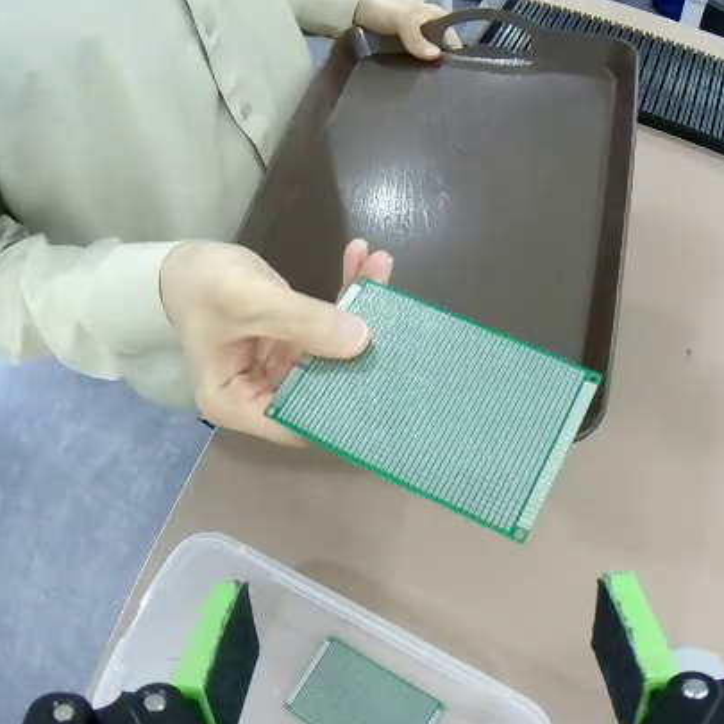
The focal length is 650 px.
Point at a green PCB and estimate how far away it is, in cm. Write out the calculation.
Position in the image: (433, 404)
Opposite edges: (354, 360), (562, 460)
Apparent size = sqrt((562 - 354)^2 + (460 - 360)^2) = 231 px
Actual size ≈ 10.7 cm
Distance = focal length * actual size / apparent size = 650 * 10.7 / 231 = 30.1 cm
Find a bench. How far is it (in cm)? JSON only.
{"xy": [710, 351], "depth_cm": 62.1}
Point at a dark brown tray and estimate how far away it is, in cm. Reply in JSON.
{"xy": [460, 154], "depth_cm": 52.7}
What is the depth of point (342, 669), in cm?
52.2
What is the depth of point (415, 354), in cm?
30.3
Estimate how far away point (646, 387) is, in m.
0.610
